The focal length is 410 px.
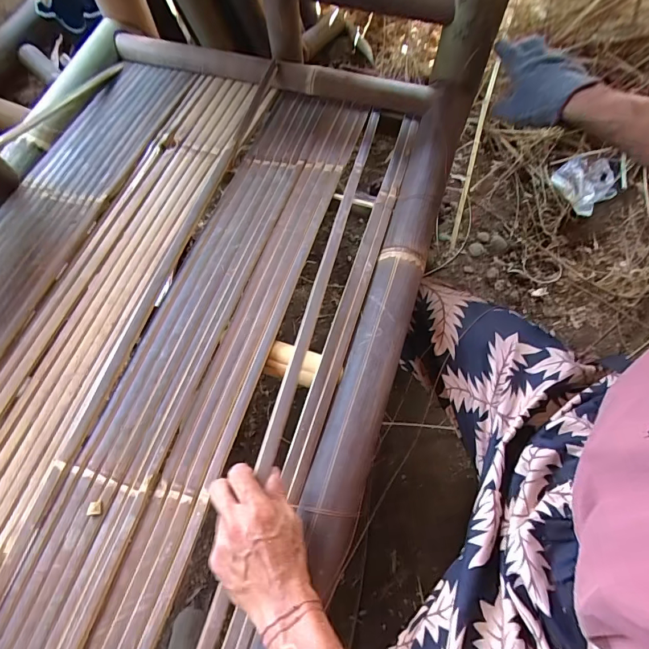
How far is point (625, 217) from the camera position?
93.6cm

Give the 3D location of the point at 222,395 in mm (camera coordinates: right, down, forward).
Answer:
(-123, 87, 498)

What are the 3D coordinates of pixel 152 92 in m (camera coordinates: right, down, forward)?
(-0.290, -0.392, 0.694)

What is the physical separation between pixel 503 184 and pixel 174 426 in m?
0.900

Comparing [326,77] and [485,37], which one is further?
[326,77]

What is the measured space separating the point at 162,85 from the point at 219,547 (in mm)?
719

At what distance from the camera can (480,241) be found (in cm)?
92.4

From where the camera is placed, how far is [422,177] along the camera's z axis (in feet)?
1.992

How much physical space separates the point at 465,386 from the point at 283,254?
1.021 feet

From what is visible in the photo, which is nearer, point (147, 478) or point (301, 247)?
point (147, 478)

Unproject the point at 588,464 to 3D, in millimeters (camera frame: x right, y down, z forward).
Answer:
(220, 117, 343)

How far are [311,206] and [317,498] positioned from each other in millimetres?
391

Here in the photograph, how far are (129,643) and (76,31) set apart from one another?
1.341m

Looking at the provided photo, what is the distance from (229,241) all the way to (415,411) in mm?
470

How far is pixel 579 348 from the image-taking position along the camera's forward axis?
0.837 metres

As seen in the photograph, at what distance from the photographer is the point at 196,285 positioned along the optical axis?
0.541 m

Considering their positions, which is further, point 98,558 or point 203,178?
point 203,178

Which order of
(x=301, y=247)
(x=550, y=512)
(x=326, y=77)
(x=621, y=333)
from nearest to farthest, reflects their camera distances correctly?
(x=550, y=512)
(x=301, y=247)
(x=326, y=77)
(x=621, y=333)

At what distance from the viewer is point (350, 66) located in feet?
3.817

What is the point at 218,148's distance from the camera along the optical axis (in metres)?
0.636

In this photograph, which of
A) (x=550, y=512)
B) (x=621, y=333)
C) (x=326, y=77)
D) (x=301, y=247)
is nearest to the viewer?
(x=550, y=512)

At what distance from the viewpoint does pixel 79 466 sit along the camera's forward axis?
460 millimetres

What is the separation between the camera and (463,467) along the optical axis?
0.769 metres
